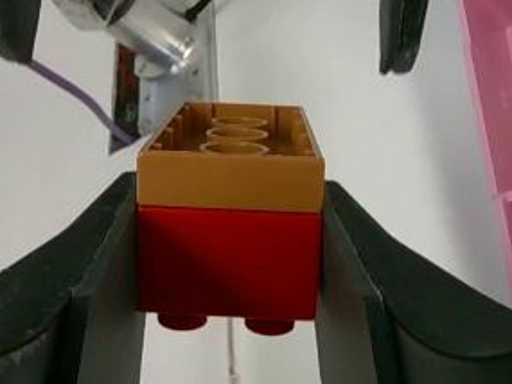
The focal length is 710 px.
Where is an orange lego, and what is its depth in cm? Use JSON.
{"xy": [220, 157], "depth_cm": 11.8}
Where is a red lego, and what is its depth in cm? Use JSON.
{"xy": [245, 264], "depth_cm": 12.1}
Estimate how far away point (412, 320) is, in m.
0.075
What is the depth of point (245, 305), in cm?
12.2
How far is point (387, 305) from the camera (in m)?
0.082
